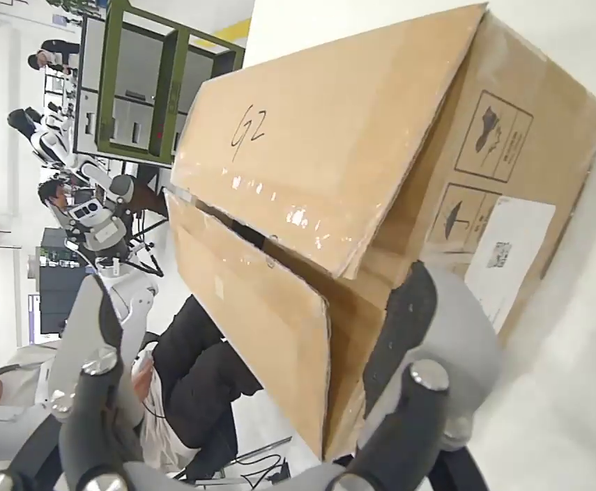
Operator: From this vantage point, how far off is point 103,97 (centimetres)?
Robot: ~147.2 cm.
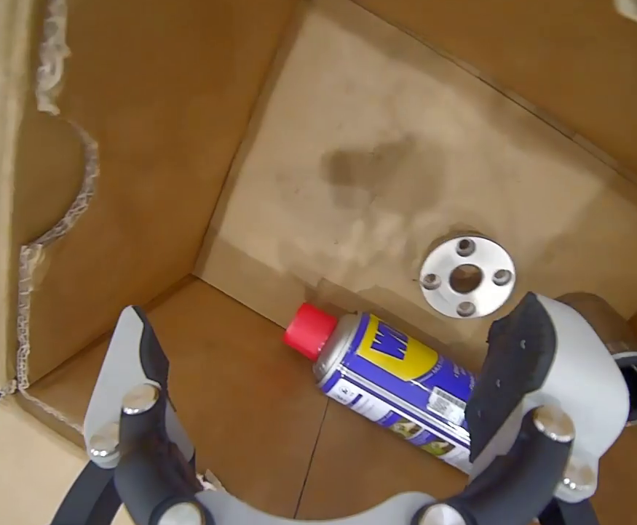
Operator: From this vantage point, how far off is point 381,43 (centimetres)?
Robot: ~21.3 cm.
